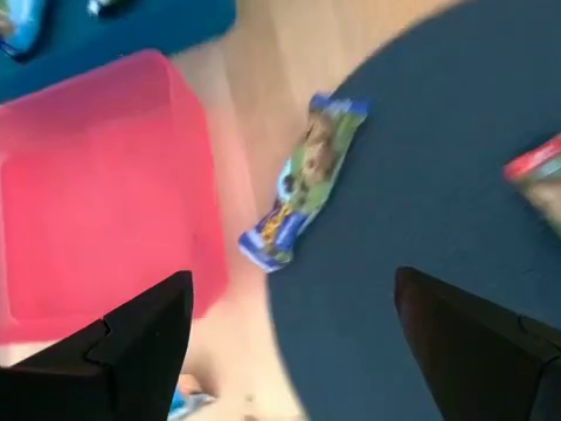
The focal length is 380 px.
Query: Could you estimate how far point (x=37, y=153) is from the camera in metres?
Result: 0.339 meters
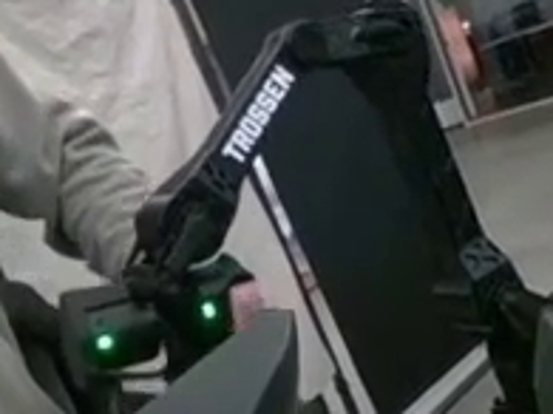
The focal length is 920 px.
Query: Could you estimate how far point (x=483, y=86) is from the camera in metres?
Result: 5.361 meters
